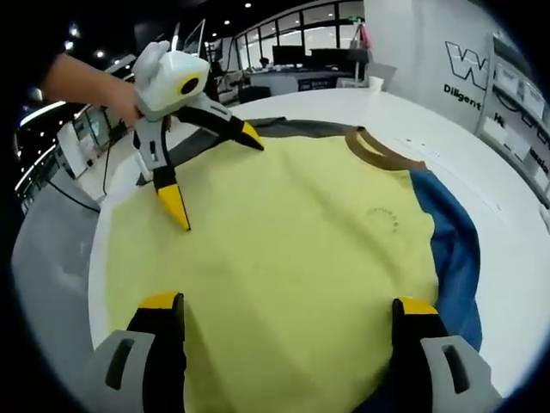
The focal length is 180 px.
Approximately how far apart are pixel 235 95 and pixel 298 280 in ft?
14.769

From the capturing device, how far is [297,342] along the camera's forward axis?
96mm

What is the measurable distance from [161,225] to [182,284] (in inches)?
3.43

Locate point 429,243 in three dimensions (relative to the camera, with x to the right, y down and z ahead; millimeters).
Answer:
(129, 25, 125)

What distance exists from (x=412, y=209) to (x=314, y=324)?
0.145 meters

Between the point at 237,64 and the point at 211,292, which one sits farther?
the point at 237,64

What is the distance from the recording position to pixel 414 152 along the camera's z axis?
0.242 m

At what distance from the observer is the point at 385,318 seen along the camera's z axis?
0.318 ft

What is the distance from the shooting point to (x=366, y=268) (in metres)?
0.125

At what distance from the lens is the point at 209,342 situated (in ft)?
0.314

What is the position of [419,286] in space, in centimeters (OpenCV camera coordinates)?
(10.3, 5.5, 10.4)

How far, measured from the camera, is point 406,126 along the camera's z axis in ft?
1.078

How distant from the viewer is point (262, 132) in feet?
0.958

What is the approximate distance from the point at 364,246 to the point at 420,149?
266 millimetres

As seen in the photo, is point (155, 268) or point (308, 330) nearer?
point (308, 330)

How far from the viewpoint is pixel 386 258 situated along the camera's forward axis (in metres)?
0.126

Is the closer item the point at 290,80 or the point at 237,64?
the point at 290,80
